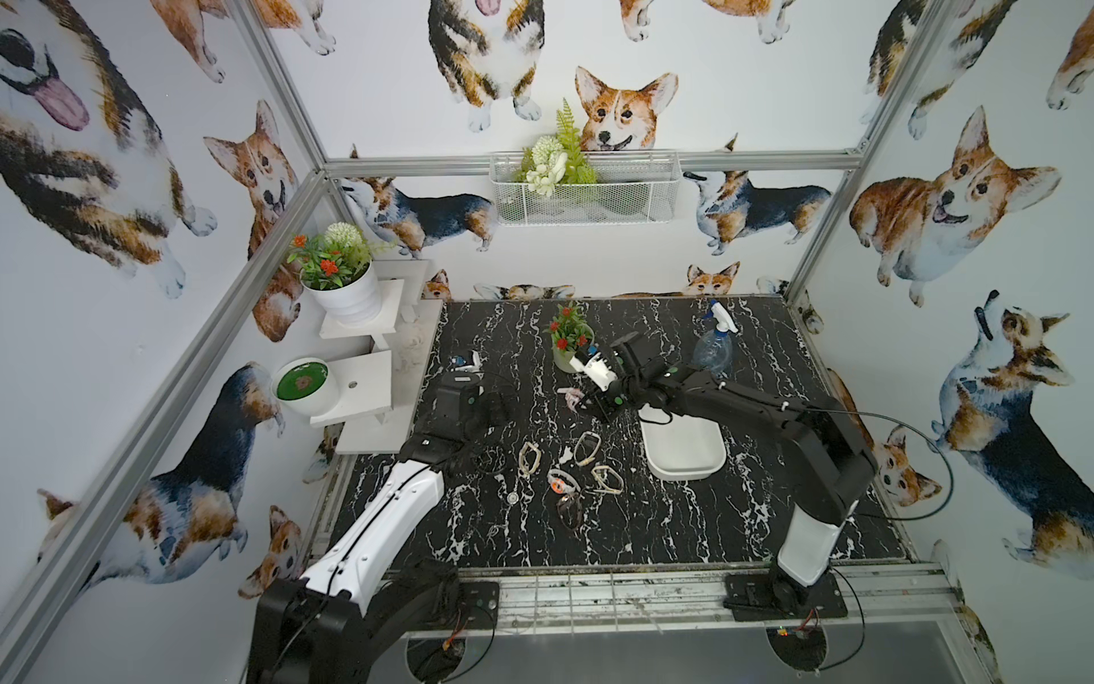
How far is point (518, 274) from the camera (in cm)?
122.3
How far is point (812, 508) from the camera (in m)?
0.51
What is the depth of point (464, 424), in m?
0.63
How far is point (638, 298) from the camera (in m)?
1.27
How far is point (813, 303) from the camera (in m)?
1.20
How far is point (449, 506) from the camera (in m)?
0.87
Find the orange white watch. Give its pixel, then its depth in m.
(560, 483), 0.868 m
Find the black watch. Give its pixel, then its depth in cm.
(570, 507), 86.7 cm
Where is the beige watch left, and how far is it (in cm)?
(522, 465), 91.6 cm
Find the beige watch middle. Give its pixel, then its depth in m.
(586, 447), 0.948 m
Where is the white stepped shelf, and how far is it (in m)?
(366, 391), 0.860 m
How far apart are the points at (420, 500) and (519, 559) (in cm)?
36.1
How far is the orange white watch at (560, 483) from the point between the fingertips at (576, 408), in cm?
15.4
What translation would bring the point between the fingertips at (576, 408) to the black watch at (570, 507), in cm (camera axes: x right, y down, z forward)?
-1.3, 19.9, -1.3
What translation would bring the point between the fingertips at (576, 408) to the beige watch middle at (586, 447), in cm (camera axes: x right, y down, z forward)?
2.2, 9.9, 6.8
